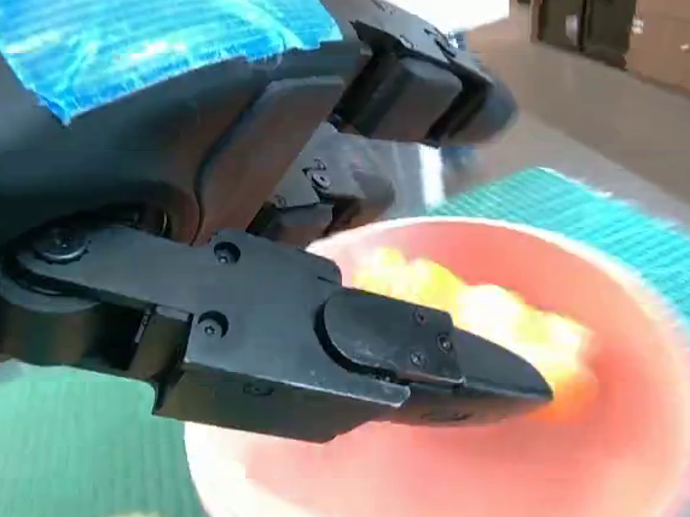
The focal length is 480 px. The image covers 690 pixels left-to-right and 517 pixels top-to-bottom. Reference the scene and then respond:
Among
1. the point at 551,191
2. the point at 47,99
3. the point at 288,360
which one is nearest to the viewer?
the point at 47,99

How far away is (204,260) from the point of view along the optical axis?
7.1 centimetres

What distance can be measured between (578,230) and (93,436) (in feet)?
1.297

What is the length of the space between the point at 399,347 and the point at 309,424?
2.0cm

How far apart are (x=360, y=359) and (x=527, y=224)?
0.372m

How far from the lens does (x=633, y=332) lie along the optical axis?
20.7cm

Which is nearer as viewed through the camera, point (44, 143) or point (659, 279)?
point (44, 143)

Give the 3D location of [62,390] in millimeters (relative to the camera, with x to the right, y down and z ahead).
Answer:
(-214, 100, 348)

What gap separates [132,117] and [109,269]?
20 millimetres

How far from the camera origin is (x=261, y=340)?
0.229 feet

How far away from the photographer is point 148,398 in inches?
12.90

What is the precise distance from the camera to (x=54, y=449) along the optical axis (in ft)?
0.998

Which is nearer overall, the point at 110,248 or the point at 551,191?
the point at 110,248

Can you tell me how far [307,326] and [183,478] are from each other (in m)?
0.247

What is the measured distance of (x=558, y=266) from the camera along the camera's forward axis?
0.805 ft

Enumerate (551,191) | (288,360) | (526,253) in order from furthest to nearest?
(551,191) → (526,253) → (288,360)

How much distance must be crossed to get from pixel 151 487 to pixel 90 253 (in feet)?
0.861

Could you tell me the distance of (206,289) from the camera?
0.224 ft

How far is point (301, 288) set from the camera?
7.8 centimetres

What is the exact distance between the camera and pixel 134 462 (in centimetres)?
28.7

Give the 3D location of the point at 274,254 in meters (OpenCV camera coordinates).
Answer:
(-0.012, -0.001, 0.079)

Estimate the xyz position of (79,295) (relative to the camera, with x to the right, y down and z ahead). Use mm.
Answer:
(-35, 5, 60)

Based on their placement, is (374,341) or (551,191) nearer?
(374,341)
